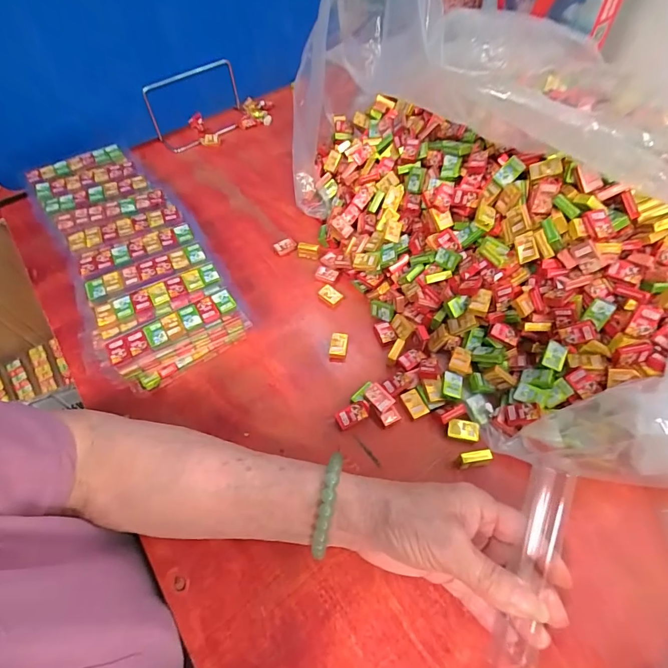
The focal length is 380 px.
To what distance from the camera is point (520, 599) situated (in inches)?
8.38

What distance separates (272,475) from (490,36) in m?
0.485

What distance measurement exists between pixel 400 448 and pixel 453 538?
11.3cm

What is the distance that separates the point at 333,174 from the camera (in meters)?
0.496

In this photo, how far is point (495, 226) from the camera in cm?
36.1

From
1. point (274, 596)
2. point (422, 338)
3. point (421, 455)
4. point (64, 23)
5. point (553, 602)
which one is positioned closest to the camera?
point (553, 602)

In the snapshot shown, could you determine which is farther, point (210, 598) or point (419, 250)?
point (419, 250)

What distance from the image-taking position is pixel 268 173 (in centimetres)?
56.2

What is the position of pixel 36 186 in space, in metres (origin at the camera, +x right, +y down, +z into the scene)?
(-0.372, -0.185, 0.476)

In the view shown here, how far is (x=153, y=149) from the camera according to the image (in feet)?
1.981

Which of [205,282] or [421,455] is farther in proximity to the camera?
[205,282]

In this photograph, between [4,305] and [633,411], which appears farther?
[4,305]

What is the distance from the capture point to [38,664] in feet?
0.591

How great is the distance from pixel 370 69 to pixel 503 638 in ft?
1.750

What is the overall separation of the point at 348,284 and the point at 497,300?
16.1 cm

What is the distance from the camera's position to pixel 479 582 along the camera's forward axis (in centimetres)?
21.7

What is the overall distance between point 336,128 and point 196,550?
20.60 inches

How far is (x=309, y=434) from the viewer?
341 mm

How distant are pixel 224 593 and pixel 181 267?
0.974 ft

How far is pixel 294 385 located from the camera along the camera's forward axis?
36.5 cm

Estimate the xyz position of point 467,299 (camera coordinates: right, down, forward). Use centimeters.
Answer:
(12.4, -3.2, 35.4)

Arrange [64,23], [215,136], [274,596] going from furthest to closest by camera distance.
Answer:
1. [215,136]
2. [64,23]
3. [274,596]

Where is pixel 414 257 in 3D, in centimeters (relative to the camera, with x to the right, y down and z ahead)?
(8.6, -8.1, 40.5)
